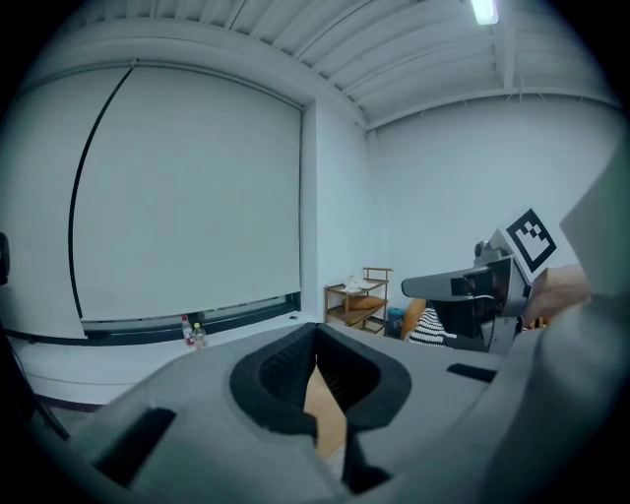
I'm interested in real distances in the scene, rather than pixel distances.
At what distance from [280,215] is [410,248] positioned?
1.543 m

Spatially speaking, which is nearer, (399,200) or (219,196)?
(219,196)

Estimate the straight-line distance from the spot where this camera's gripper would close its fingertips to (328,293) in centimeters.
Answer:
129.6

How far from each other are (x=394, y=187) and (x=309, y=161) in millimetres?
1174

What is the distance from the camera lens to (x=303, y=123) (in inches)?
51.28

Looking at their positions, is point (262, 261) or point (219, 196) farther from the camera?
point (262, 261)

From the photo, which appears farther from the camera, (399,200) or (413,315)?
(399,200)

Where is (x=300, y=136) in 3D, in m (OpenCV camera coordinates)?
(-0.160, -1.223, 1.327)

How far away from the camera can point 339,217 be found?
141.6 centimetres

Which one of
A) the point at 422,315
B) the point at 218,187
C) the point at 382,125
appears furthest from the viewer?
the point at 382,125

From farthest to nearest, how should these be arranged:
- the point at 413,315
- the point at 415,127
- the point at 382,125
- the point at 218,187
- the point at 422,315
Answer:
the point at 382,125 > the point at 415,127 > the point at 422,315 > the point at 413,315 > the point at 218,187

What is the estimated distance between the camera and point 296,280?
137.2cm

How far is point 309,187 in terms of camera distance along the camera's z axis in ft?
4.192

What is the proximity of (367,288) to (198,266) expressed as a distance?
1307mm

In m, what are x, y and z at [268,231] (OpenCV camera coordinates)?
(-0.386, -0.168, 1.167)

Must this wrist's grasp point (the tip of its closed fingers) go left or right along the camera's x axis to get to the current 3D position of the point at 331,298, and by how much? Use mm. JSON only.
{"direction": "right", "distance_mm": 139}

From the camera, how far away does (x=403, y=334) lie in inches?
42.33

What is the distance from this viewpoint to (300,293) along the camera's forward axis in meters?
1.433

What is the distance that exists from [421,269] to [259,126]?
7.369 feet

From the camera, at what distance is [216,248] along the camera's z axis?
35.71 inches

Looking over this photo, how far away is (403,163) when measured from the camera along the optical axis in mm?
1603

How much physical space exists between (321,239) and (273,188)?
1.970 feet

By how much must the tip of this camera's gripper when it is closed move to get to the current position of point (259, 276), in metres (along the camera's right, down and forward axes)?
(-0.455, 0.134, 1.017)

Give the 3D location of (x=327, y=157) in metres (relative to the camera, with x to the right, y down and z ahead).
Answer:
(0.109, -0.921, 1.287)

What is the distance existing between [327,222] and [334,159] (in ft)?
2.221

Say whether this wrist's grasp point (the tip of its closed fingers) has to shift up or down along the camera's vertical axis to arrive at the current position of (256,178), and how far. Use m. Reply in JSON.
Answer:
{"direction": "up", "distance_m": 0.642}

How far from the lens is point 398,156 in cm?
163.3
